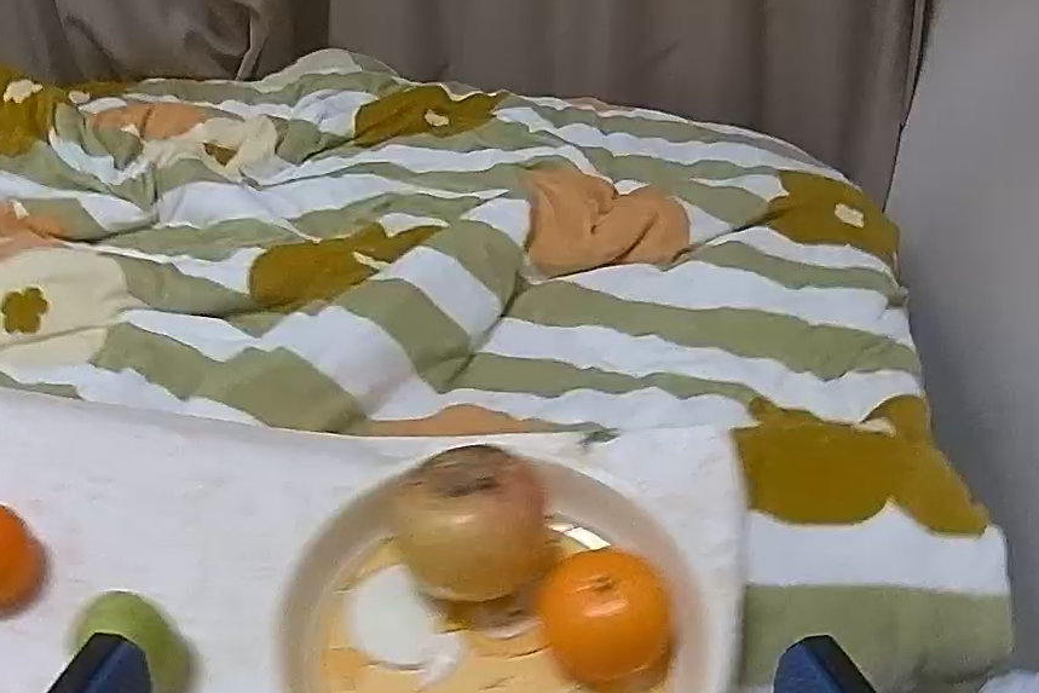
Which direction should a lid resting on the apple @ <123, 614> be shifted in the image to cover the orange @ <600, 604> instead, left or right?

right

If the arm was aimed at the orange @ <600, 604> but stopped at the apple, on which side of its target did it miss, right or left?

left

